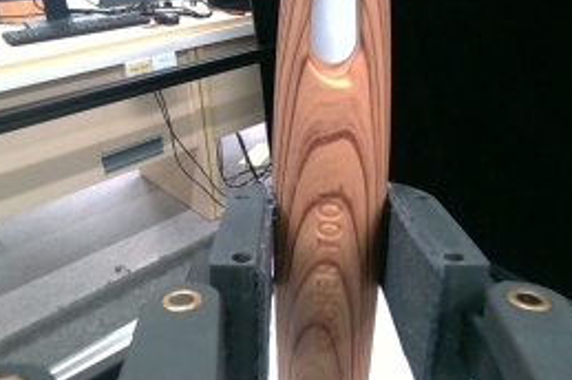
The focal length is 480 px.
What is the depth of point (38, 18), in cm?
164.0
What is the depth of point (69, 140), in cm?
139.5
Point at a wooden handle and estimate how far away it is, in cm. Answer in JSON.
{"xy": [332, 96], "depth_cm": 9.3}
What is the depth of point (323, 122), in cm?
9.4
